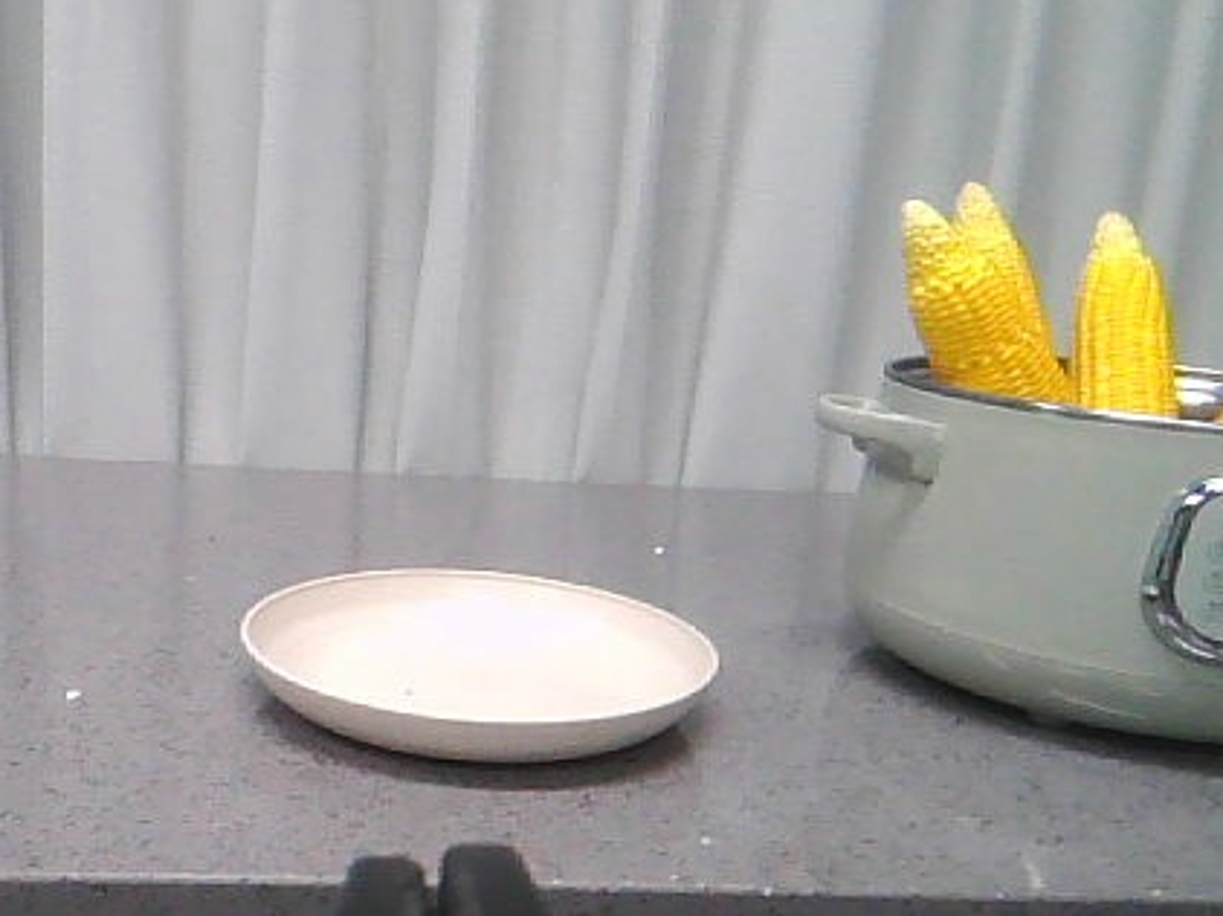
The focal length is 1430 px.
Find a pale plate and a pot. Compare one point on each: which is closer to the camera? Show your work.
Pale plate: pixel (439, 662), depth ≈ 61.7 cm
Pot: pixel (1120, 572), depth ≈ 55.4 cm
Depths: 55.4 < 61.7
Answer: pot
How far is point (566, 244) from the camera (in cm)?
102.7
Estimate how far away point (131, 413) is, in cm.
102.8
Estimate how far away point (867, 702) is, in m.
0.624
